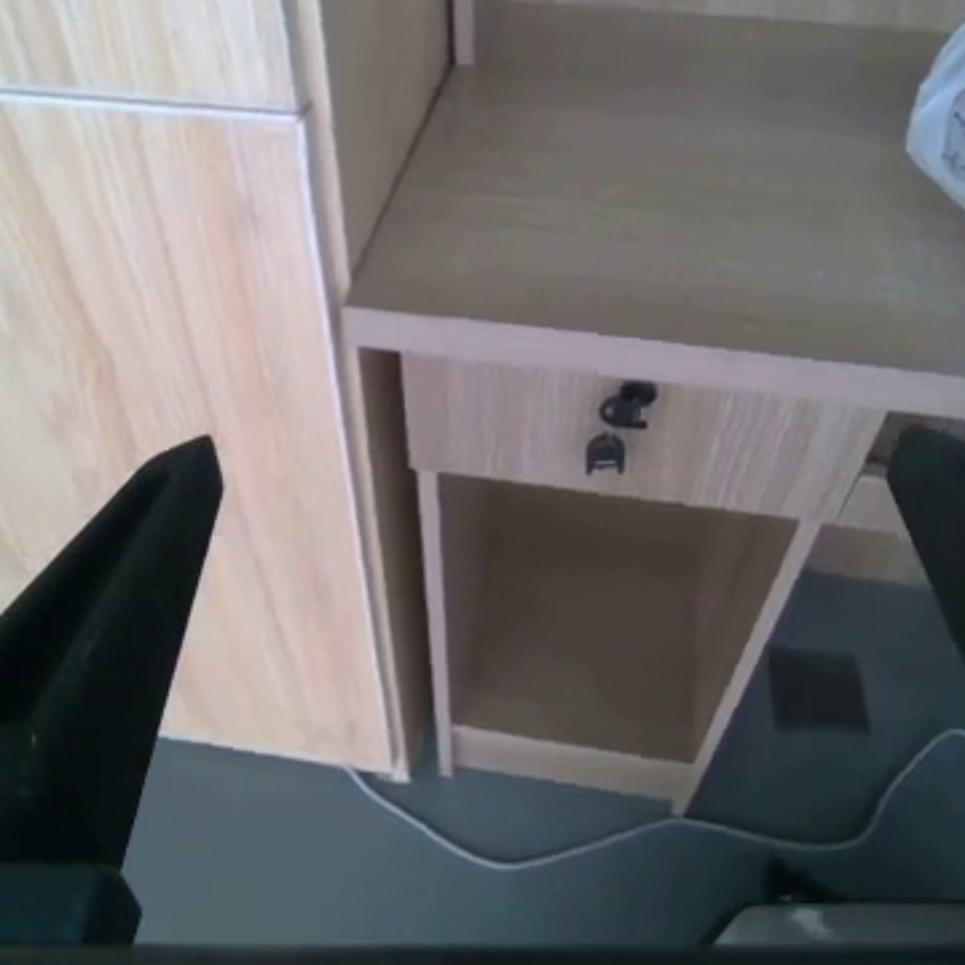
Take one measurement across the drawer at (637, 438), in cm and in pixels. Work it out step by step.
Physical size: about 29.0 cm
Endpoints: (405, 409), (859, 466)
Size in the image = sqrt((859 - 405)^2 + (466 - 409)^2) = 458 px
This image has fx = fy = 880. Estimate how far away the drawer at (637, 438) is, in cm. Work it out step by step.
Distance from the camera = focal length * physical size / size in the image = 880 * 29.0 / 458 = 55.7 cm
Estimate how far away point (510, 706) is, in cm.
98.9
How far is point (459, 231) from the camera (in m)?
0.552
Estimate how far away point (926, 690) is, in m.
1.117
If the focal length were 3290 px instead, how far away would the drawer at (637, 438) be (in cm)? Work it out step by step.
Distance from the camera = focal length * physical size / size in the image = 3290 * 29.0 / 458 = 208.3 cm
